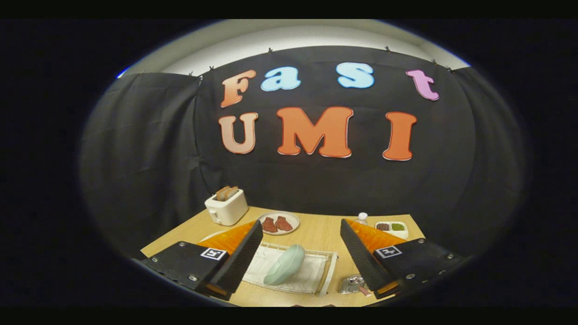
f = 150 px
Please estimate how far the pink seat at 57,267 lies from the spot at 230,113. not found
